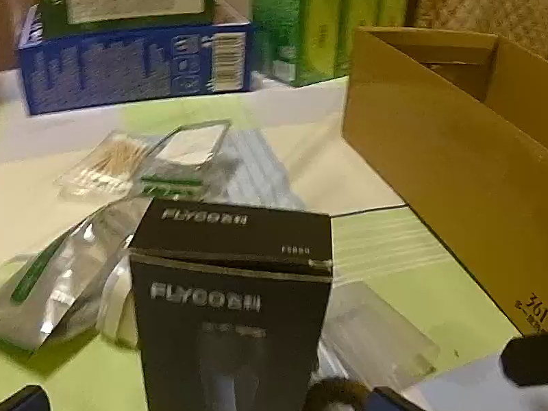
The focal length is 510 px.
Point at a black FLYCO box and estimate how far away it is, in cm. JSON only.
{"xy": [229, 283], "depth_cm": 19.6}
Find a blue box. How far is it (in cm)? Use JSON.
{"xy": [160, 61], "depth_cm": 56.8}
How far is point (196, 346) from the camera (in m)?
0.22
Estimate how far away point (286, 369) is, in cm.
22.4
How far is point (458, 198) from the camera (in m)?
0.37
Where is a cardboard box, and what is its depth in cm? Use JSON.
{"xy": [533, 175], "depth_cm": 28.7}
